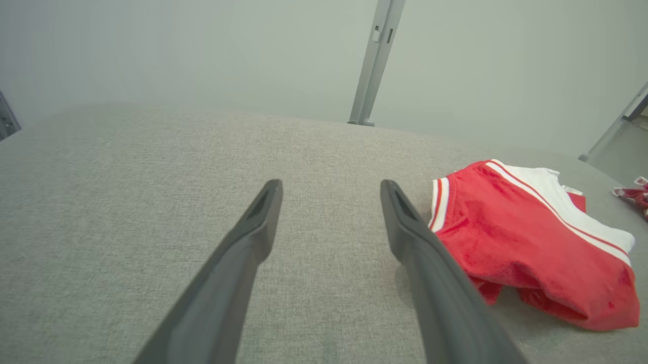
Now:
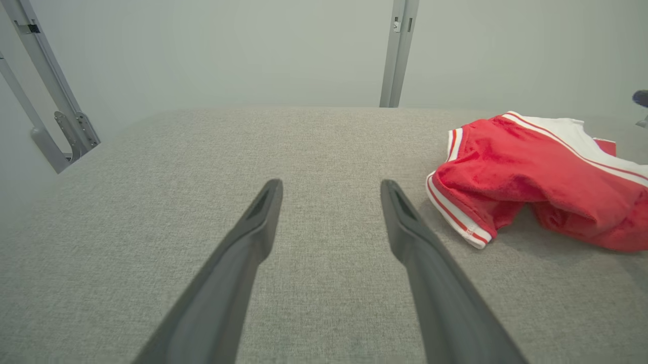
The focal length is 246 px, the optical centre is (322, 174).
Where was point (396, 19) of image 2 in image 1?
[376, 28]
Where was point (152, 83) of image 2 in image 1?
[88, 62]
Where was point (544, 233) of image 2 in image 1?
[524, 308]
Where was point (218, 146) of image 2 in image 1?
[154, 167]
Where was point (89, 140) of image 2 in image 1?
[3, 119]
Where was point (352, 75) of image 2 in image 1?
[324, 82]
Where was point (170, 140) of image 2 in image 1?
[90, 151]
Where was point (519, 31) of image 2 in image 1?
[491, 60]
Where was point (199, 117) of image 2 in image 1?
[135, 119]
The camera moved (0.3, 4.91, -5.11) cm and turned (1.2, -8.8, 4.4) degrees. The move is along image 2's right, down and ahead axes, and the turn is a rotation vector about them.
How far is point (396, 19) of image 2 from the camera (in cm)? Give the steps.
Match in image 1: (376, 28)
Lens distortion: small
Corrected for the turn = (376, 28) rotated by (-1.2, 8.8, -4.4) degrees = (405, 23)
Parallax in x = 405 - 396 = 9 px, too small to triangulate
Estimated depth: about 66.9 cm
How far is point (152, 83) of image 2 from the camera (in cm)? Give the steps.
Match in image 1: (88, 62)
Lens distortion: too large to triangulate
Estimated depth: about 74.4 cm
